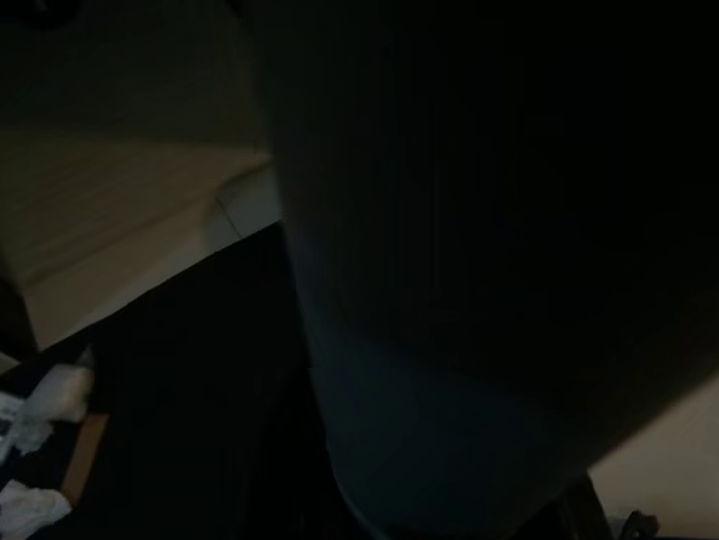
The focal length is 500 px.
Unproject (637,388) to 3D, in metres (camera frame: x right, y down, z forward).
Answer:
(0.038, 0.016, 0.065)

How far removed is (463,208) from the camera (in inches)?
2.20

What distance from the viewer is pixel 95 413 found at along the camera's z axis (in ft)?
2.685

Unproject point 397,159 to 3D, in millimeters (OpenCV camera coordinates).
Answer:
(8, -24, 104)

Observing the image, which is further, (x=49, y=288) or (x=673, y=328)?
(x=49, y=288)

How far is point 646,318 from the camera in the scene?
0.059m

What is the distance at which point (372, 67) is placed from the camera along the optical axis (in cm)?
5.2

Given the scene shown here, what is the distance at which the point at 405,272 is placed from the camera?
0.255 ft

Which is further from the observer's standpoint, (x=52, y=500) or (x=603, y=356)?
(x=52, y=500)

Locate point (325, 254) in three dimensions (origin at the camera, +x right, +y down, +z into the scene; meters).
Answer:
(-0.005, -0.002, 0.065)

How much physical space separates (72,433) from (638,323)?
93.4 centimetres

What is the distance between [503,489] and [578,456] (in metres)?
0.012

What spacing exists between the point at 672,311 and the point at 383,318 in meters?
0.036

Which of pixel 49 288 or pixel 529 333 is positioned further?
pixel 49 288

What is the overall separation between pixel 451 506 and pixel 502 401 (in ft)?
0.060

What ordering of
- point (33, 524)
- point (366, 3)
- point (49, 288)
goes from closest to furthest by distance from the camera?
point (366, 3)
point (33, 524)
point (49, 288)

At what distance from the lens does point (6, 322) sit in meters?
0.868

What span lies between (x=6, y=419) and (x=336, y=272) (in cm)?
97.8

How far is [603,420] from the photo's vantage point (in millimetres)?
67

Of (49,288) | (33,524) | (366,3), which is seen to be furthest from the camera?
(49,288)

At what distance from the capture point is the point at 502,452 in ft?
0.213

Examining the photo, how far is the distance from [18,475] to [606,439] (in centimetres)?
95.7

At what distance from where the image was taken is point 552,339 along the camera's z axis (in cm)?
6.0
